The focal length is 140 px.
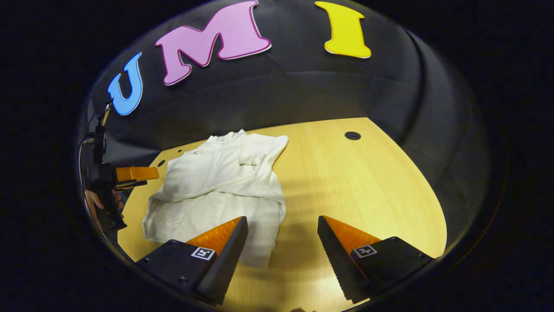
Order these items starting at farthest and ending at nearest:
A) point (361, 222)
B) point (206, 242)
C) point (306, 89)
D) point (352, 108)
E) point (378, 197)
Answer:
point (352, 108)
point (306, 89)
point (378, 197)
point (361, 222)
point (206, 242)

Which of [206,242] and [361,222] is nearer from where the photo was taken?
[206,242]

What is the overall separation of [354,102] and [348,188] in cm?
38.3

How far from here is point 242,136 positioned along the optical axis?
507mm

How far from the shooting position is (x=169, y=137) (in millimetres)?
532

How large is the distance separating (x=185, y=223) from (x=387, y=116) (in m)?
0.818

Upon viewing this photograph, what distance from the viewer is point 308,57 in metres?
0.295

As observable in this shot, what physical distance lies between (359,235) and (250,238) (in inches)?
7.67

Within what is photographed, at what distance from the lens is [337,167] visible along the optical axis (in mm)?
328

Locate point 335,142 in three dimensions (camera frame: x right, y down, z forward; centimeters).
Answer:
(18.0, -6.1, 40.6)

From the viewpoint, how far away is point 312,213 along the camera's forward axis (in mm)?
249

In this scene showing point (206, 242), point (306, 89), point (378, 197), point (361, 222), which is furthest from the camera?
point (306, 89)

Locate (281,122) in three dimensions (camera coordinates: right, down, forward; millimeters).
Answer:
(14, -164, 529)

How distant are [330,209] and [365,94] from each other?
478mm

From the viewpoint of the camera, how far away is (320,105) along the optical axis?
0.455 metres

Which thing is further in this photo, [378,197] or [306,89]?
[306,89]

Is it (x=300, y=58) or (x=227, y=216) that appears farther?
(x=300, y=58)

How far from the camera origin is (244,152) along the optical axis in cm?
42.2

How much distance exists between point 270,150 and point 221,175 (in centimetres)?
16.5

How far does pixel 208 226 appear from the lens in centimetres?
24.5

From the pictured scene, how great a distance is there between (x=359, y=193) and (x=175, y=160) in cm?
60.8

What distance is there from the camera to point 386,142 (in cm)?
35.7

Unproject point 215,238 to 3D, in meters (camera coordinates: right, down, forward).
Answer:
(-0.053, 0.076, 0.091)
